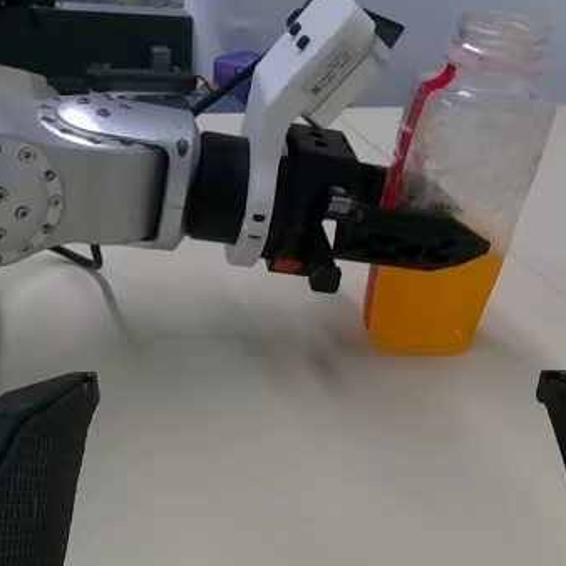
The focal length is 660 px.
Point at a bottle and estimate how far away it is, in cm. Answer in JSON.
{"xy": [479, 119], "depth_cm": 26.8}
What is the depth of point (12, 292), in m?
0.35
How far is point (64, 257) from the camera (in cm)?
38.9
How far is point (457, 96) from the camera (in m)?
0.27
